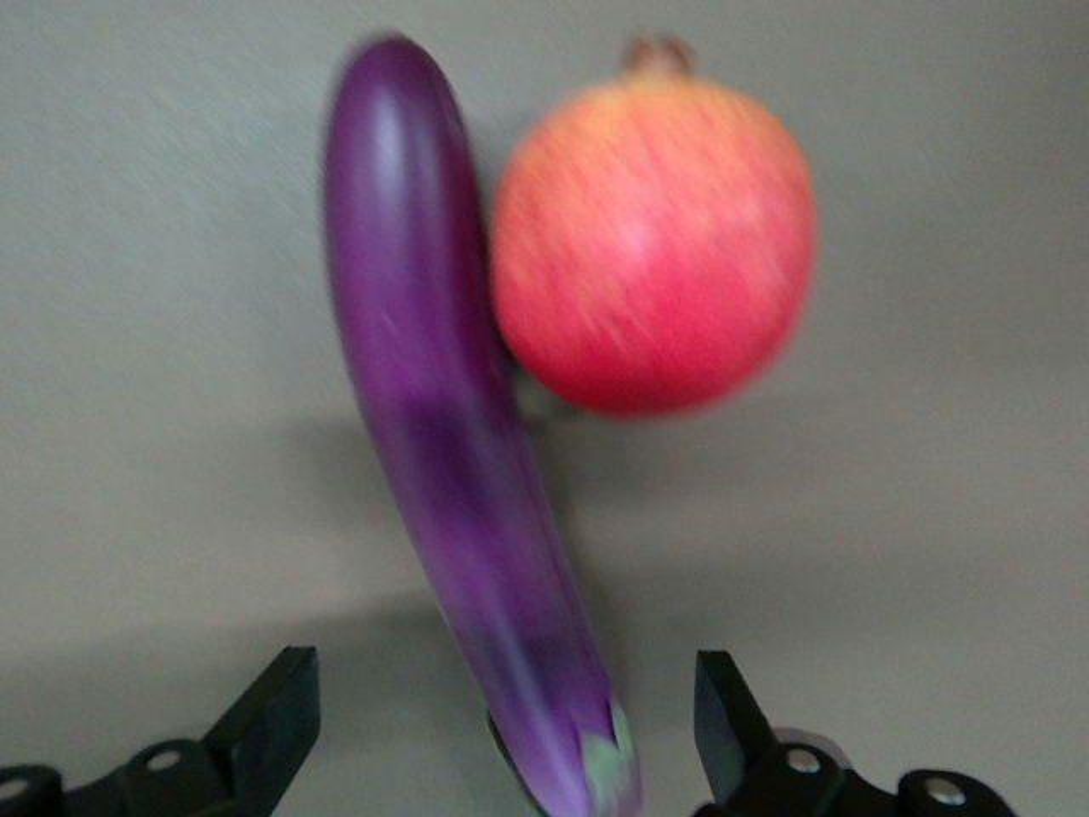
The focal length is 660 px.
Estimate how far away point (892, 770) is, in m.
0.242
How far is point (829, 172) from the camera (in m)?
0.200
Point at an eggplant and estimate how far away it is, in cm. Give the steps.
Pixel: (426, 358)
Endpoints: (380, 460), (521, 421)
Span in pixels = sqrt((521 - 380)^2 + (460 - 421)^2) = 146 px
Real span ≈ 3.8 cm
Distance from the camera = focal length * real span / span in pixels = 660 * 3.8 / 146 = 17.2 cm
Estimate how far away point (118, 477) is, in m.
0.181
